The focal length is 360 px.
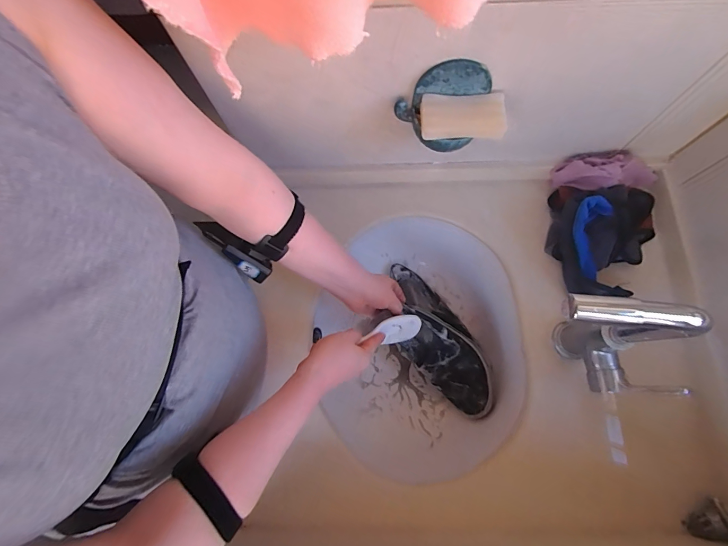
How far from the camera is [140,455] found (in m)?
0.34

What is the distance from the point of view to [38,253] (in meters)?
0.20

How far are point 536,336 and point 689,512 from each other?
0.29 m

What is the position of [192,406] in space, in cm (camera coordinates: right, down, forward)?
(-17.0, 13.2, 36.0)

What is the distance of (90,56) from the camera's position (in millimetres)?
238

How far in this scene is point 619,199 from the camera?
0.55m

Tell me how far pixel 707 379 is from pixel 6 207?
2.468 ft

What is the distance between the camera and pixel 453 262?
690 millimetres

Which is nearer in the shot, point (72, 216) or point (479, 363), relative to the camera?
point (72, 216)

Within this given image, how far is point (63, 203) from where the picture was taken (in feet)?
0.71

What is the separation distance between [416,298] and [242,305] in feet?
1.24

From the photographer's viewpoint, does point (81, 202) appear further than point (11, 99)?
Yes

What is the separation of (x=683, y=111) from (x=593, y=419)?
0.44m

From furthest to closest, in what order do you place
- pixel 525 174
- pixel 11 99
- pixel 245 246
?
pixel 525 174 → pixel 245 246 → pixel 11 99

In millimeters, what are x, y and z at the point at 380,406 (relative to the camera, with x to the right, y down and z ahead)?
(31, 249, 675)

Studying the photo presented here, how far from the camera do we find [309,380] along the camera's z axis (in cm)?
41.1

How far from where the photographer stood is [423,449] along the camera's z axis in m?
0.64

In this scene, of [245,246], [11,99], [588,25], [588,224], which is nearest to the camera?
[11,99]

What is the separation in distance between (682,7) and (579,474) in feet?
1.85

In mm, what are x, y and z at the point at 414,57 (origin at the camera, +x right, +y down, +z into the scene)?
(57, -239, 403)

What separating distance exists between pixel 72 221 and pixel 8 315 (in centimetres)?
6.2

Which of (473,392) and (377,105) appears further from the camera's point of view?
(473,392)

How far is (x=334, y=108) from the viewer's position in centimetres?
48.4
